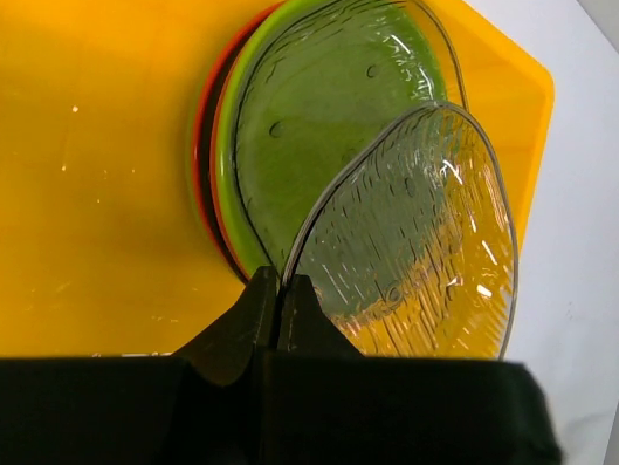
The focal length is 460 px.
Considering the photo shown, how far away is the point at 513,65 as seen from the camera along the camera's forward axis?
0.265 meters

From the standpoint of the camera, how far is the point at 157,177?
0.201 meters

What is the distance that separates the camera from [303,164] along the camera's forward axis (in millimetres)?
203

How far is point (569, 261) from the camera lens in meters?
0.513

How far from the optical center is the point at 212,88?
0.183 metres

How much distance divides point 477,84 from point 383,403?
0.306 m

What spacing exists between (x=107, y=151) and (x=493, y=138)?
0.248 meters

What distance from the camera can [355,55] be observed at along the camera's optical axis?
205 millimetres

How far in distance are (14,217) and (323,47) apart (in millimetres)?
139

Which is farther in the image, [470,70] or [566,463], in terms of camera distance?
[566,463]

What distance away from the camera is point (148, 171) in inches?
7.80

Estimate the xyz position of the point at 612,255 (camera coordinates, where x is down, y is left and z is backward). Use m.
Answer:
(0.031, -0.396, -0.601)

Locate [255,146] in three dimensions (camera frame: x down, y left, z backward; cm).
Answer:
(-3.4, 2.2, -18.4)

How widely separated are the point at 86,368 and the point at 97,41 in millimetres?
179

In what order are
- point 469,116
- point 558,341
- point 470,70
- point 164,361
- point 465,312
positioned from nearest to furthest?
point 164,361 < point 469,116 < point 465,312 < point 470,70 < point 558,341

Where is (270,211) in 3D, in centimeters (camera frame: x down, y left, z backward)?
(-0.9, 1.6, -19.2)

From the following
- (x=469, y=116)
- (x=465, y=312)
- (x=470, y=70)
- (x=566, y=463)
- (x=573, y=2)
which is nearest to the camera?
(x=469, y=116)

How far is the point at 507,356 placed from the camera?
17.85 inches

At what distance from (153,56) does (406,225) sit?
0.420 feet

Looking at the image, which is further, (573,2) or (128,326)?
(573,2)

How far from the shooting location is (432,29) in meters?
0.220

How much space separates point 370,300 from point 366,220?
3.3cm

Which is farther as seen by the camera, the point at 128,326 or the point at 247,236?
the point at 128,326
